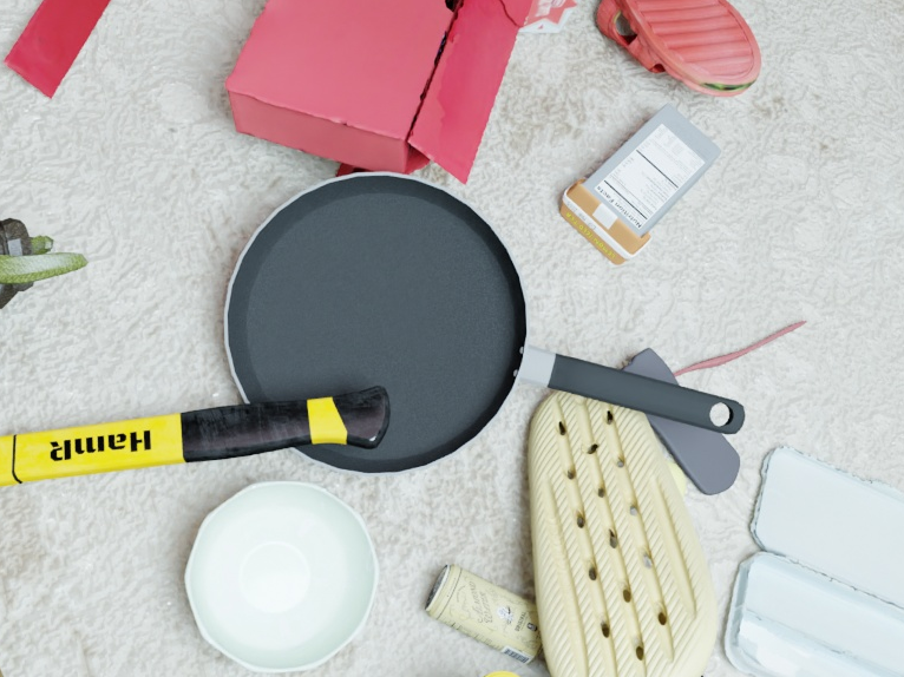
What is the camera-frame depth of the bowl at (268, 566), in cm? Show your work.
Opposite edges: (183, 577), (378, 577)
Actual size across the line of sight ≈ 12.3 cm
Apparent size = 378 − 183 = 195 px
Focal length ≈ 1080 px
Depth = focal length × actual size ÷ apparent size = 1080 × 12.3 ÷ 195 = 68.1 cm
